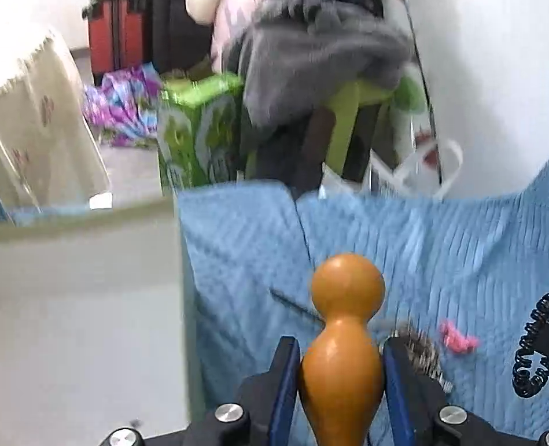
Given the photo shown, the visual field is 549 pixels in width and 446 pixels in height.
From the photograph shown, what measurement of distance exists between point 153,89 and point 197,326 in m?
1.22

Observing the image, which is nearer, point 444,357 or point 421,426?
point 421,426

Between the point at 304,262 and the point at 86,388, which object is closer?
the point at 86,388

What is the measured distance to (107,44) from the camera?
1249 mm

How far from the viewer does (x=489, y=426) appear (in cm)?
5.9

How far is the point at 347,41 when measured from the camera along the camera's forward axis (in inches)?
22.15

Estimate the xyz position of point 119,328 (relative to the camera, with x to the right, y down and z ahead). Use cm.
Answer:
(-13.6, 8.6, 27.6)

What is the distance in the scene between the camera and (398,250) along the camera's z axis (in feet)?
1.21

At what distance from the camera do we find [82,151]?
698 mm

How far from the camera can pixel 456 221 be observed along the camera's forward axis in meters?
0.42

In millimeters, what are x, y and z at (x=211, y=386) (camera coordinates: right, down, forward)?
(-52, 122, 249)

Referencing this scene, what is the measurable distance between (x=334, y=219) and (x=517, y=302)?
0.24 metres

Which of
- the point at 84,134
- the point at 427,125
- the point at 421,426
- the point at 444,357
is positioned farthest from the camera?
the point at 427,125

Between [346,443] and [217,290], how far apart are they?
0.773 feet

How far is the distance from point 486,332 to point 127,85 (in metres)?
1.36

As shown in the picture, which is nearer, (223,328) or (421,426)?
(421,426)

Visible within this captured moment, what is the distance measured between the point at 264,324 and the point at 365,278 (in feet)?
0.63

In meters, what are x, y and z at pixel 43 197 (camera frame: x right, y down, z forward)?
(-0.411, -0.054, 0.531)

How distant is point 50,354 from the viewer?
0.825 ft

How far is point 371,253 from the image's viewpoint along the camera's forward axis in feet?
1.17

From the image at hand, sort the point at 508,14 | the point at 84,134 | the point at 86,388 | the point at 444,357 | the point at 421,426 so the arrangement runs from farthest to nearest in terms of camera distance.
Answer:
the point at 84,134 > the point at 508,14 > the point at 444,357 > the point at 86,388 > the point at 421,426

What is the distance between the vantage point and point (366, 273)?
118 millimetres

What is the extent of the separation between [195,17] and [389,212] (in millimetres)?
1010
